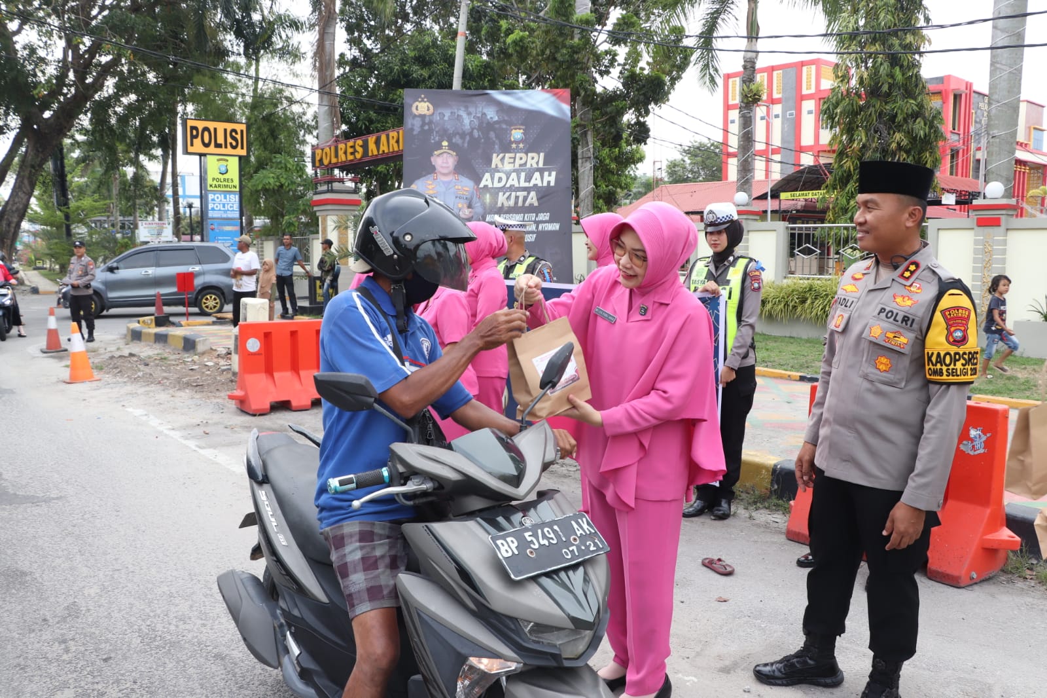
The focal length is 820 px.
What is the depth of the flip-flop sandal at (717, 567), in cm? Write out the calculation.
Opposite edges: (703, 557), (733, 574)
Actual span ≈ 19.0 cm
Span in pixels = √((733 − 703)² + (574 − 557)²) = 34 px
Distance = focal length × actual span ÷ span in pixels = 820 × 19.0 ÷ 34 = 458.2 cm
